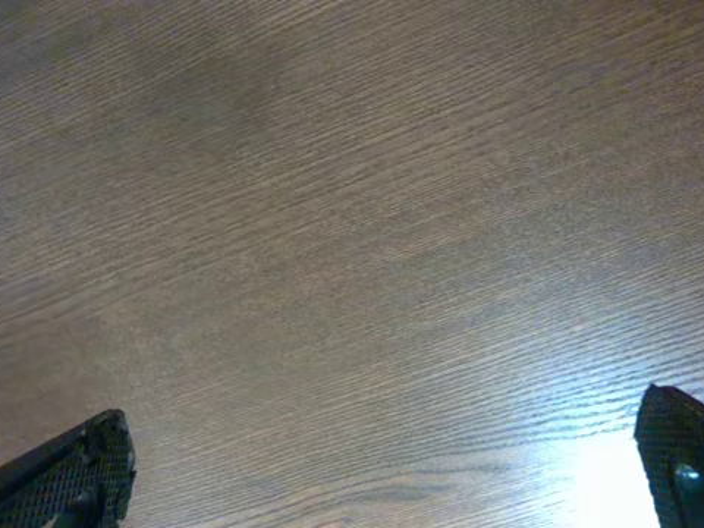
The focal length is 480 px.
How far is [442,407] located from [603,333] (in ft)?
0.322

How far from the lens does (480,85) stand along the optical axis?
9.91 inches

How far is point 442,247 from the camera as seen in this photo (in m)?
0.261

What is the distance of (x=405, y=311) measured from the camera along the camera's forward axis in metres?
0.266

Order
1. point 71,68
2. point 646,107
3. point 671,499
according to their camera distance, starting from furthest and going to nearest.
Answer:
point 71,68 > point 646,107 > point 671,499

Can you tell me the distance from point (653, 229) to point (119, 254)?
29.8cm

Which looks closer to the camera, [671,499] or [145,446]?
[671,499]

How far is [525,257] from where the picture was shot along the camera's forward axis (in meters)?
0.258

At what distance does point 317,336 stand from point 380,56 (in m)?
0.158

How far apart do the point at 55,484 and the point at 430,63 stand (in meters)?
0.245

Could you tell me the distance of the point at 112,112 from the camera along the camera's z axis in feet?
0.881

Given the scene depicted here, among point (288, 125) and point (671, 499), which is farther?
point (288, 125)

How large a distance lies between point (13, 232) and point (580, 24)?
0.337 meters

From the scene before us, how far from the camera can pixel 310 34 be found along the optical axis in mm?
256

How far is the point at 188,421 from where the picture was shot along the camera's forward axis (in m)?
0.282

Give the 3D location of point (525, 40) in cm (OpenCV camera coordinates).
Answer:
(9.2, -11.8, 24.8)

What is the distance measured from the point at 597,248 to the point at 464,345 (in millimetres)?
90

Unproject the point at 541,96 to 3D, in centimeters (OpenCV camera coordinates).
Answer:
(10.1, -8.9, 25.0)

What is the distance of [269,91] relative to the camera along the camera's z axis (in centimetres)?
26.1

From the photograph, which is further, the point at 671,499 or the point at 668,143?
the point at 668,143

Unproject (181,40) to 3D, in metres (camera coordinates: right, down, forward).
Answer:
(-0.094, -0.123, 0.262)

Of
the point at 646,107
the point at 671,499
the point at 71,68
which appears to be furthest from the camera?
the point at 71,68

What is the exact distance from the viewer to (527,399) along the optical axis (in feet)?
0.872
